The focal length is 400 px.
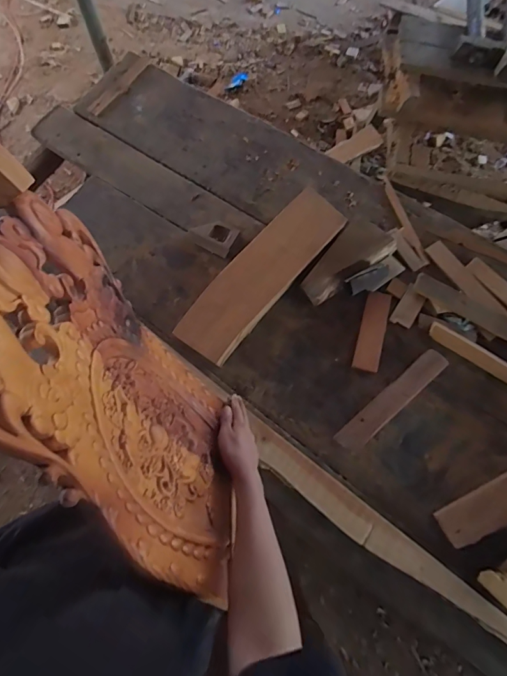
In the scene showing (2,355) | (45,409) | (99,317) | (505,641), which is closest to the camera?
(2,355)

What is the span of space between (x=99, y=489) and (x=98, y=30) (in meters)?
1.499

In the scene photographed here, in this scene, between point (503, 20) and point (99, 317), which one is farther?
point (503, 20)

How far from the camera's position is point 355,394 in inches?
35.68

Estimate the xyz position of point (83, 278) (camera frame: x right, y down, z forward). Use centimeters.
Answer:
(-22.1, -7.8, 49.2)

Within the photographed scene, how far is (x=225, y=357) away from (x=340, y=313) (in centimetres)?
29.3

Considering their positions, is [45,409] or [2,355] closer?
[2,355]

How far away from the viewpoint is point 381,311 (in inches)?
36.39

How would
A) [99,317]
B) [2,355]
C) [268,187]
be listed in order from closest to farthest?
[2,355] → [99,317] → [268,187]

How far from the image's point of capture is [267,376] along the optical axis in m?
0.908

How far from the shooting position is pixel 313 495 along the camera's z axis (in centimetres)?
84.0

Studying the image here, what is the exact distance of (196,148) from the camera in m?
1.028

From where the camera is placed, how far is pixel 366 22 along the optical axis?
2086 mm

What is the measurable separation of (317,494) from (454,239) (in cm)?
69.2

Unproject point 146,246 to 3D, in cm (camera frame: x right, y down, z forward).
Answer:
(-27.3, -23.4, 96.2)

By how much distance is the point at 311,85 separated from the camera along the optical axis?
2.009 meters

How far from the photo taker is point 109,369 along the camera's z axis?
0.523 meters

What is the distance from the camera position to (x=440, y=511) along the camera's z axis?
34.16 inches

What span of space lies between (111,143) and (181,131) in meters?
0.203

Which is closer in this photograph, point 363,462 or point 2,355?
point 2,355

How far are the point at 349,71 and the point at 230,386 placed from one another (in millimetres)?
1992

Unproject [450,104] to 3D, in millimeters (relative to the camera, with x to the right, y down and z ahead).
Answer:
(548, -656, 1074)

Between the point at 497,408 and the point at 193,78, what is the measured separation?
203.2 cm
